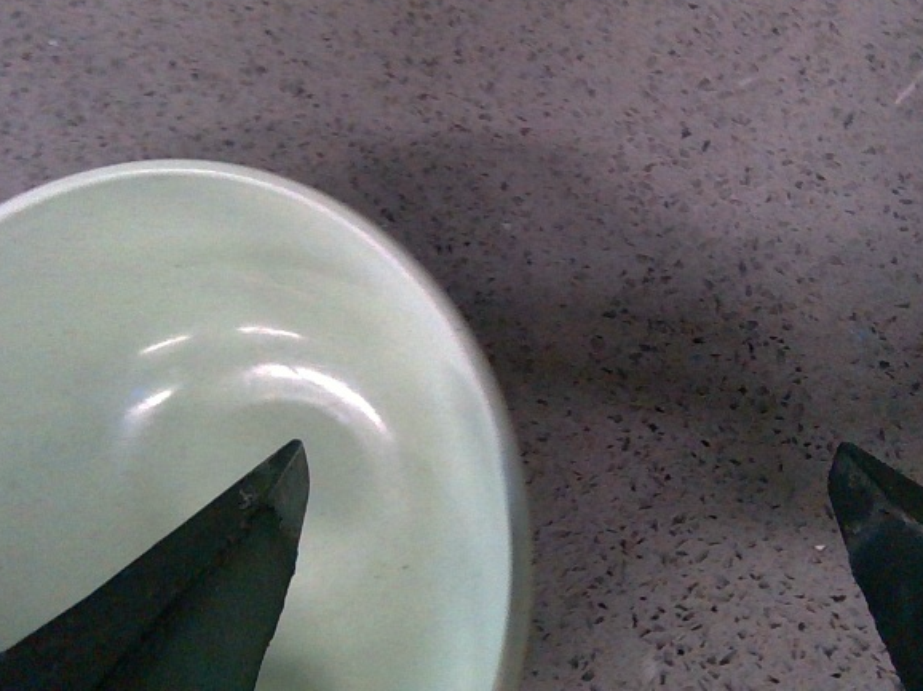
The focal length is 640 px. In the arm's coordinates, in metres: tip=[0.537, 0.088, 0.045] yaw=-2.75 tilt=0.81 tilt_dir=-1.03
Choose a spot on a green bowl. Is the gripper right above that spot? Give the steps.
Green bowl: at (198, 315)
Spot straight below the gripper: (564, 469)
Error right in the image ≈ -0.076 m
Error up in the image ≈ 0.029 m
Image right, in the arm's axes = (cos(yaw), sin(yaw)) = (cos(-2.75), sin(-2.75)) = (-0.924, -0.382)
Image up, in the arm's axes = (-sin(yaw), cos(yaw)) = (0.382, -0.924)
Move = error right * image right + error up * image up = -0.076 * (-0.924, -0.382) + 0.029 * (0.382, -0.924) = (0.081, 0.002) m
New position = tip + move = (0.537, 0.088) + (0.081, 0.002) = (0.618, 0.090) m
Length of the move = sqrt(0.081^2 + 0.002^2) = 0.081 m
Lined up (within 0.02 m)? 0.081 >= 0.02, so no
